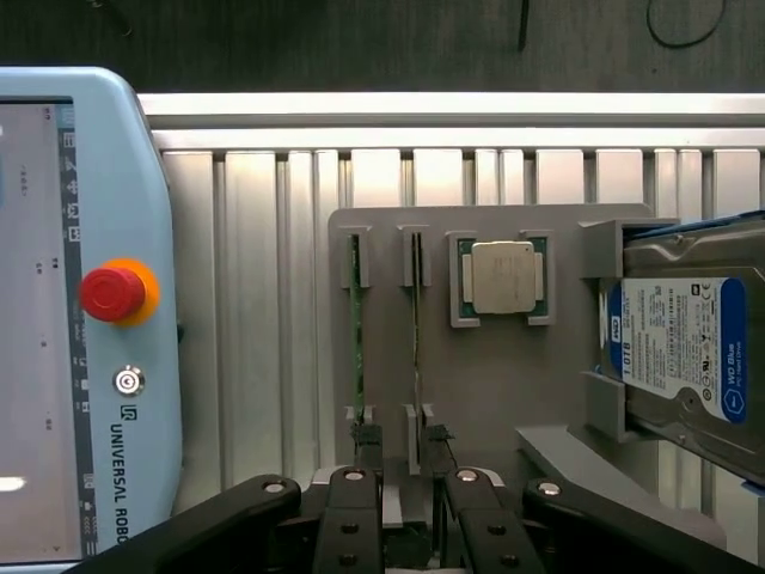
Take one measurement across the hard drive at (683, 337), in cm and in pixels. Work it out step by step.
Physical size ≈ 10.4 cm
Endpoints: (683, 225), (683, 446)
Size in pixels = 446 − 225 = 221 px
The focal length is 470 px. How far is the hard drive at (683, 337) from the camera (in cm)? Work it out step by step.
Depth = focal length × physical size ÷ size in pixels = 470 × 10.4 ÷ 221 = 22.1 cm
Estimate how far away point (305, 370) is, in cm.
30.2
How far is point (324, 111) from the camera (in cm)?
29.9
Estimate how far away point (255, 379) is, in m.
0.301
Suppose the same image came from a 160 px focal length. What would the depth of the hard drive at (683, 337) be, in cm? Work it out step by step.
Depth = focal length × physical size ÷ size in pixels = 160 × 10.4 ÷ 221 = 7.5 cm
